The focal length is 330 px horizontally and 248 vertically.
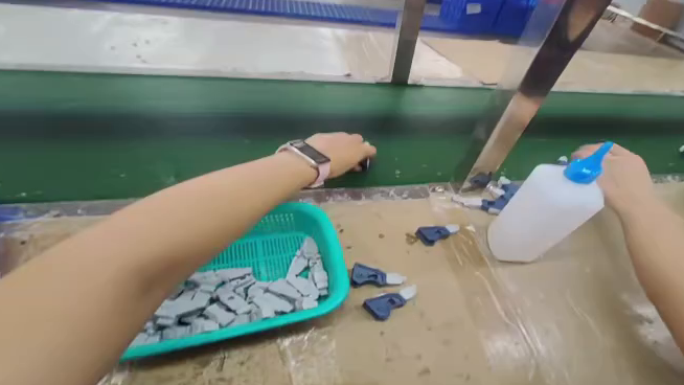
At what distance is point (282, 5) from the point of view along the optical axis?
135.58 inches

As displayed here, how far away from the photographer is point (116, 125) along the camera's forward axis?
648mm

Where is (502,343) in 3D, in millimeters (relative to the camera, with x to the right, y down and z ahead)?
(153, 192, 290)

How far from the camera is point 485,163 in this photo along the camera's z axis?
46.7 centimetres

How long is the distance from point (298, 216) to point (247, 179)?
0.296 ft

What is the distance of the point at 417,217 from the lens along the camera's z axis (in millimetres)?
412

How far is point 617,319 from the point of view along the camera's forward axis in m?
0.307

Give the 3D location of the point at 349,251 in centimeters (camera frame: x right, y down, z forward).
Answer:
(1.1, 8.8, 37.8)

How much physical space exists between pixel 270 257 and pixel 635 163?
1.501 ft

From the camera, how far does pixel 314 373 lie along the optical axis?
28.1 centimetres

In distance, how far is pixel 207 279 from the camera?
0.331 meters

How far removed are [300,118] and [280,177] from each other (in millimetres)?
402

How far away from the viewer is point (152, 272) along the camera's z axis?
208 mm

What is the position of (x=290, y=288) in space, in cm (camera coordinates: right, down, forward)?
(-4.5, 11.7, 31.9)

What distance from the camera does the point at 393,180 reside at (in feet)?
1.564

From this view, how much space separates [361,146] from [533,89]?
220mm

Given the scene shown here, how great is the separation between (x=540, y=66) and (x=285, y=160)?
0.259 m

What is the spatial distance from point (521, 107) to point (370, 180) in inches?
9.28
